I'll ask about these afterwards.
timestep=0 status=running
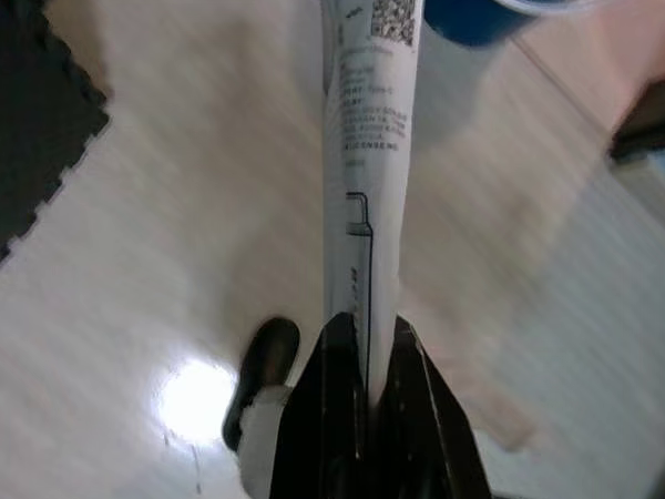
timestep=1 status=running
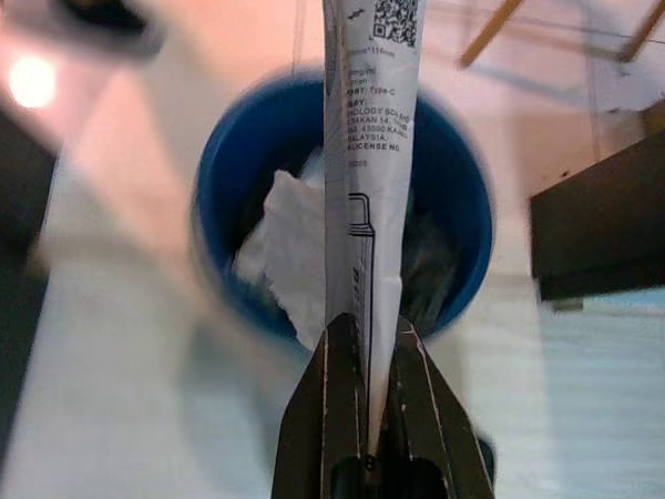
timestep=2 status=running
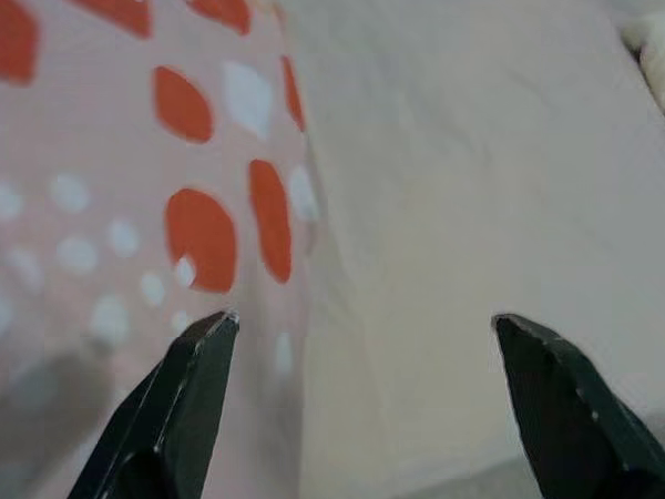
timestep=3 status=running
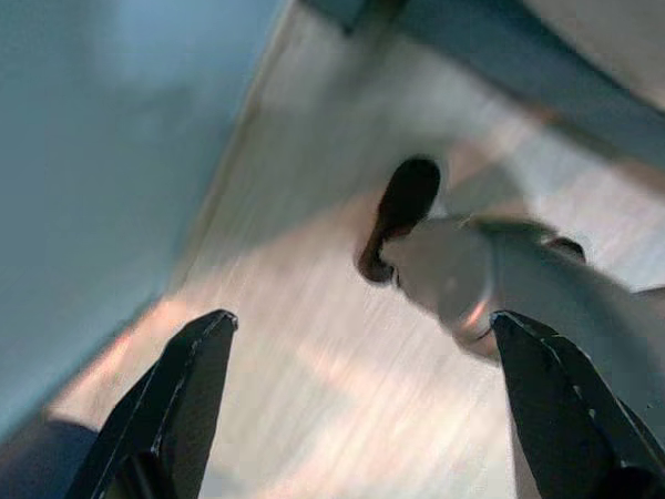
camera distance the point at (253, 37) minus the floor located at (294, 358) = -153 mm
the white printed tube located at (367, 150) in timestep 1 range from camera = 79 mm
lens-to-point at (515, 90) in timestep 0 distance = 730 mm
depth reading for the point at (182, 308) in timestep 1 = 634 mm
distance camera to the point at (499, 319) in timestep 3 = 114 mm
